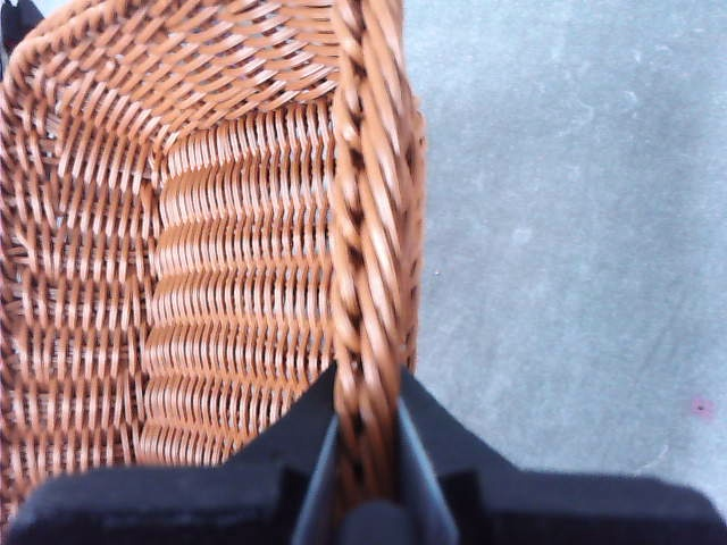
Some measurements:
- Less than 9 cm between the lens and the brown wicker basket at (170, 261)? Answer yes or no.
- no
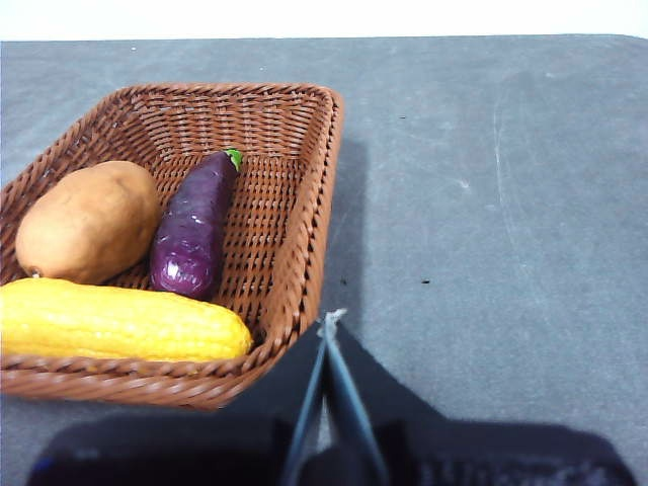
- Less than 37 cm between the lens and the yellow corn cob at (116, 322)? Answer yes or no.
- yes
